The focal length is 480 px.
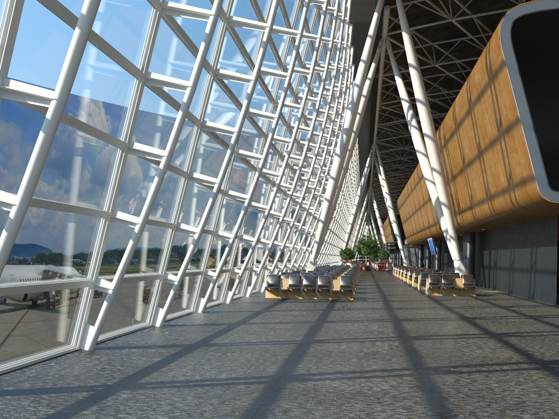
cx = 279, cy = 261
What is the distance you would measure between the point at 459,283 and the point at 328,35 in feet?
40.3

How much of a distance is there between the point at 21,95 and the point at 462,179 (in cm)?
1933

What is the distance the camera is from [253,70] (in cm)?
1270

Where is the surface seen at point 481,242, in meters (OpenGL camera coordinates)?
(11.20, 1.07, -26.73)

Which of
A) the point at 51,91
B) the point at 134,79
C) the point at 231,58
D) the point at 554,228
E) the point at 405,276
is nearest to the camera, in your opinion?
the point at 51,91

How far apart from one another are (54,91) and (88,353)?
4116 mm

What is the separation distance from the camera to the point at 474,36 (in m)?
33.8

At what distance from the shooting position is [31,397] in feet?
16.7

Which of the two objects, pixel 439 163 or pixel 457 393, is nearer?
pixel 457 393

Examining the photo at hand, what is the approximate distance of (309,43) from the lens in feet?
60.2

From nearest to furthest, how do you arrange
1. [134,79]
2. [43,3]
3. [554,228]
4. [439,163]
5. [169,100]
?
[43,3] → [134,79] → [169,100] → [554,228] → [439,163]

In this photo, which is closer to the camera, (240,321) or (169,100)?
(169,100)

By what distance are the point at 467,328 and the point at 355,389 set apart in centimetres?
598

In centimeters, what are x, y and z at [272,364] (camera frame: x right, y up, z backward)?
(-10, -145, -679)

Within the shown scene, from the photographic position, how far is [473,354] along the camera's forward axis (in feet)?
25.0

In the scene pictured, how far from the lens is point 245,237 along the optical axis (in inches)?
614

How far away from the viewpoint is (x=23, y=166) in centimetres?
565

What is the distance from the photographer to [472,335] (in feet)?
31.3

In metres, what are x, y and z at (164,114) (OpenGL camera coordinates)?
(-2.07, 2.65, -8.63)

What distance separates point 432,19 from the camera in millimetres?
31497

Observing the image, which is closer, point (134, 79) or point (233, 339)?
point (134, 79)

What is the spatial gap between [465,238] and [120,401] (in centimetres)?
2554

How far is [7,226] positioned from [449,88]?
4744 centimetres
